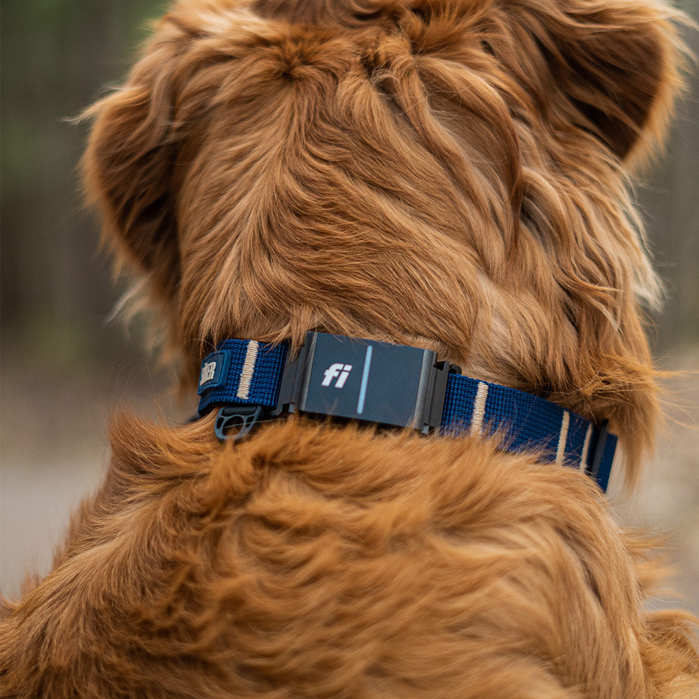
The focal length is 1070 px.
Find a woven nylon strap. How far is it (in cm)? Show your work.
Position in the image: (455, 418)
Edge pixels: (204, 365), (615, 443)
Size in pixels = sqrt((615 - 204)**2 + (443 - 365)**2) = 418 px
Actual size ~ 14.2 cm
Distance from the camera = focal length * actual size / size in pixels = 1070 * 14.2 / 418 = 36.3 cm
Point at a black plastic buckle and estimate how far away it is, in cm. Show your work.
Position in the image: (600, 454)
Edge pixels: (602, 489), (603, 420)
Size in pixels = sqrt((603 - 602)**2 + (489 - 420)**2) = 69 px
Actual size ~ 2.5 cm
Distance from the camera = focal length * actual size / size in pixels = 1070 * 2.5 / 69 = 38.8 cm
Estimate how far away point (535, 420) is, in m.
0.370
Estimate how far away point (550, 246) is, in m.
0.388
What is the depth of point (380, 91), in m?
0.375
